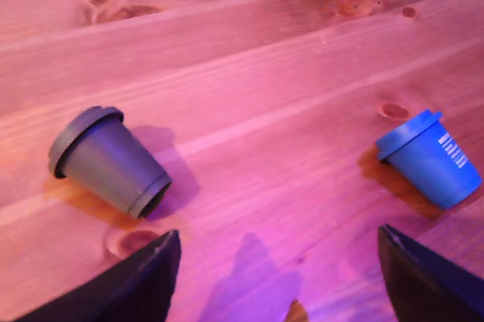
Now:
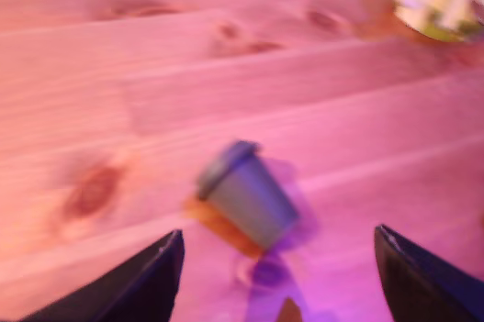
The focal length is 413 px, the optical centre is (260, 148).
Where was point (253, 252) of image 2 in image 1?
[126, 223]
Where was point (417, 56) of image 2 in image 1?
[299, 10]
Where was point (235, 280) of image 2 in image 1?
[106, 253]
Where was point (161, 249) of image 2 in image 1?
on the gripper
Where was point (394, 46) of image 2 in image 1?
[276, 2]
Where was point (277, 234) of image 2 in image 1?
[143, 200]
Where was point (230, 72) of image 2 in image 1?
[99, 40]
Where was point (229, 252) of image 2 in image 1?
[98, 227]
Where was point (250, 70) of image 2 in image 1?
[121, 36]
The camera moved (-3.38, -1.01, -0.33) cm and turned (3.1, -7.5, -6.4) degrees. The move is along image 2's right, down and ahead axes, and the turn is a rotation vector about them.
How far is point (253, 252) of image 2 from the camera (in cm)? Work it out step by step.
Match in image 1: (126, 223)
Lens distortion: small
With the camera's turn undone = (126, 223) rotated by (-3.1, 7.5, 6.4) degrees = (174, 231)
Parallax in x = 174 - 253 = -79 px
Pixels from centre = 174 - 260 = -86 px
Depth = (focal length * move right - pixels from centre * move ahead) / parallax = (413 * (-3.38) - (-86) * (-0.33)) / (-79) = (-1395.94 - 28.38) / (-79) = -1424.32 / (-79) = 18.0 cm
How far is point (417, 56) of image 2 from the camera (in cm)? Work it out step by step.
Match in image 1: (299, 10)
Lens distortion: small
With the camera's turn undone = (299, 10) rotated by (-3.1, 7.5, 6.4) degrees = (368, 40)
Parallax in x = 368 - 417 = -49 px
Pixels from centre = 368 - 260 = 108 px
Depth = (focal length * move right - pixels from centre * move ahead) / parallax = (413 * (-3.38) - 108 * (-0.33)) / (-49) = (-1395.94 - (-35.64)) / (-49) = -1360.3 / (-49) = 27.8 cm
